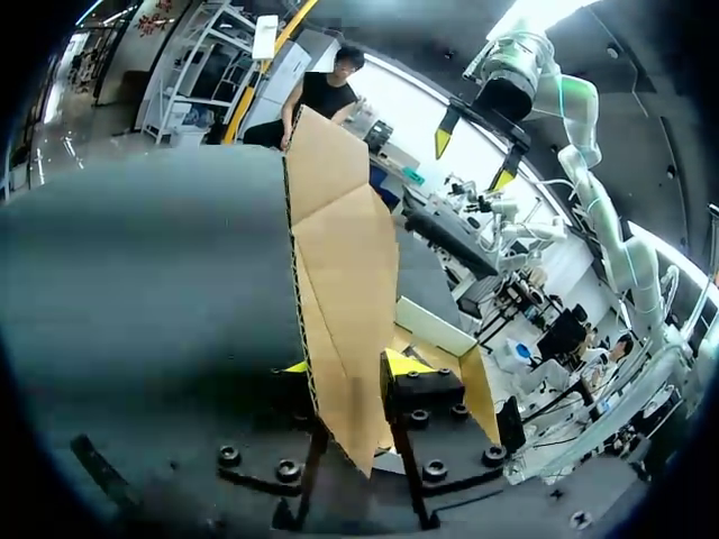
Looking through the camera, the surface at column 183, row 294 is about 0.5 ft away.
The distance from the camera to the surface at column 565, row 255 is 14.1 ft.
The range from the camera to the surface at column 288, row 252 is 1.0 ft.
